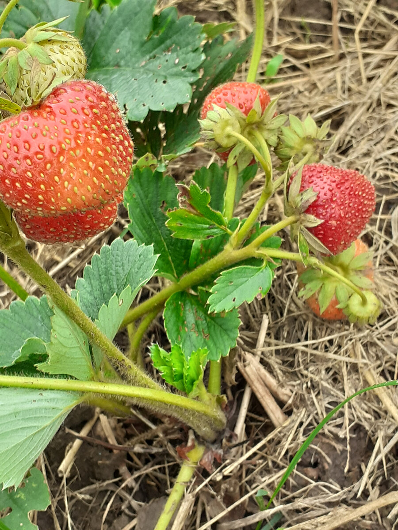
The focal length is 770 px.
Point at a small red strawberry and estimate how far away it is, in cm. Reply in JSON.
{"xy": [329, 206], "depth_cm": 23.5}
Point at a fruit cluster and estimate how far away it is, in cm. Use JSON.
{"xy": [304, 197], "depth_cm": 22.6}
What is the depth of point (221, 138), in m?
0.236
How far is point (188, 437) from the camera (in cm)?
25.7
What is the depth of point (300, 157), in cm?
25.0
